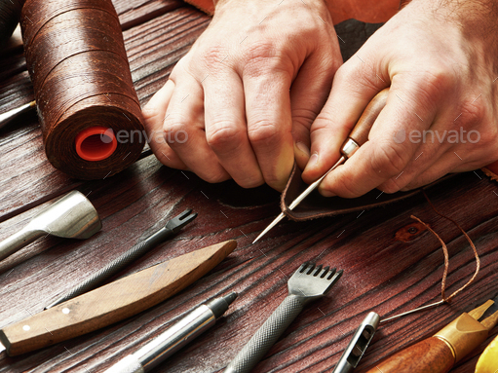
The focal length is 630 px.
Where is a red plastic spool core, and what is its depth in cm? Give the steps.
Location: (95, 143)
Edges: (76, 148), (115, 138)
Size in the image = √((115 - 76)² + (148 - 138)²) = 40 px
True size ≈ 2.2 cm
Depth = focal length × true size / size in the image = 630 × 2.2 / 40 = 34.6 cm
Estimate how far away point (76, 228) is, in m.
0.316
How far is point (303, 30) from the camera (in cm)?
35.5
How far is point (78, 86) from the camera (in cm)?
32.8
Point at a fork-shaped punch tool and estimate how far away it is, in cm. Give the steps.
Location: (129, 256)
Edges: (47, 307), (195, 213)
Size in the image = √((195 - 47)² + (307 - 213)²) = 175 px
True size ≈ 8.6 cm
Depth = focal length × true size / size in the image = 630 × 8.6 / 175 = 31.0 cm
